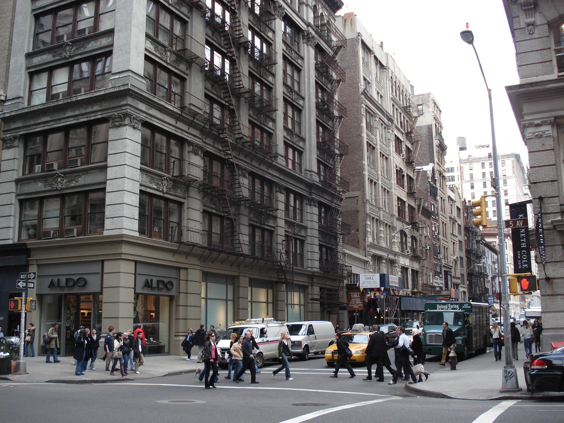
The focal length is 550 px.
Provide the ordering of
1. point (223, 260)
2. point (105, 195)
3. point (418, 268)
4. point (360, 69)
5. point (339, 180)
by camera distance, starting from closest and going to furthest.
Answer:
point (105, 195), point (223, 260), point (339, 180), point (360, 69), point (418, 268)

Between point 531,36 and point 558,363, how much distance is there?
1523 cm

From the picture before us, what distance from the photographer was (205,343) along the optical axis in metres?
17.4

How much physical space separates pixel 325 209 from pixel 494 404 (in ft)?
115

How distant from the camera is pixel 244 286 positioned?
3456 cm

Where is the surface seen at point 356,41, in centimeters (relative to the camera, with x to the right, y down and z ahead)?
(824, -1867, 6006)

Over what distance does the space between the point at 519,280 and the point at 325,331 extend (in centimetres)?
1566

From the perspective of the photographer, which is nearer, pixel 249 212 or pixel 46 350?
pixel 46 350

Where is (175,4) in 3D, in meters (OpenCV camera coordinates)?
(-6.02, -11.74, 30.94)

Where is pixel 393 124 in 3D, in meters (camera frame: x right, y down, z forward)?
(13.83, -10.80, 67.88)

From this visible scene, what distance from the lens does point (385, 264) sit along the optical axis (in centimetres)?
5994

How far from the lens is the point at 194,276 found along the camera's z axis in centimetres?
2980

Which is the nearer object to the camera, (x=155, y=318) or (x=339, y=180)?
(x=155, y=318)

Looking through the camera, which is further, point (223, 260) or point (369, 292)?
point (369, 292)

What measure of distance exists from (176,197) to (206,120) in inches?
200

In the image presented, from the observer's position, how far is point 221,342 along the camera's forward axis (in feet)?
79.5

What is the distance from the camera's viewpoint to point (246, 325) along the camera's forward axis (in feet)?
83.7

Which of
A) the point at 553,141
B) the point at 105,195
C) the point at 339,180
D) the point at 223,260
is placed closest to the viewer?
the point at 553,141

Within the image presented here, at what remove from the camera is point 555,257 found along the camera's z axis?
20766mm

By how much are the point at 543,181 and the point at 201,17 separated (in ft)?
71.1

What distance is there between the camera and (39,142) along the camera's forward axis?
2906cm

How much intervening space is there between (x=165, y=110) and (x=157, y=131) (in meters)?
1.19

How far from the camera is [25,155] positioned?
2939 cm
